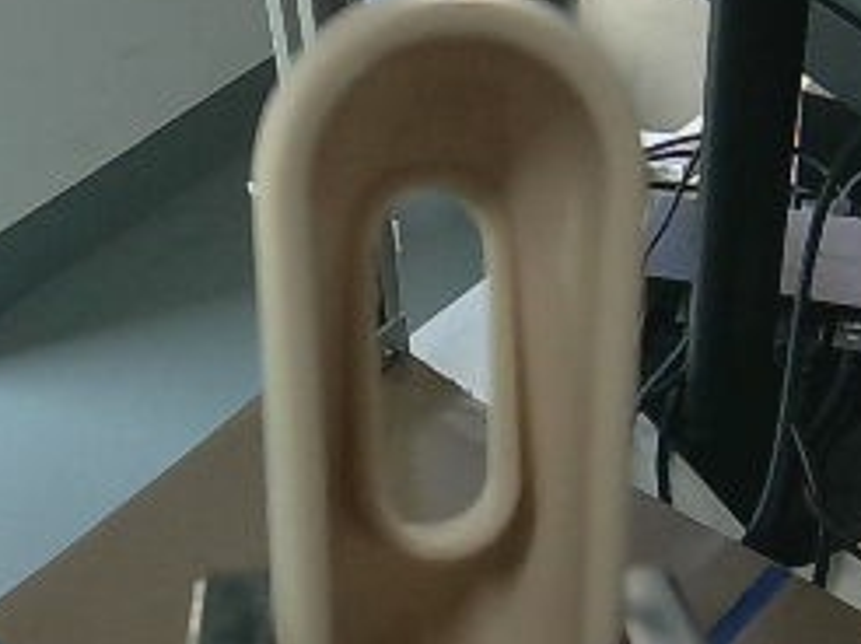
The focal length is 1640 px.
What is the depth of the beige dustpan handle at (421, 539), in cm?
13.5
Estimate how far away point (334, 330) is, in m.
0.133
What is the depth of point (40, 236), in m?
2.126
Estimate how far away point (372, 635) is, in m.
0.143
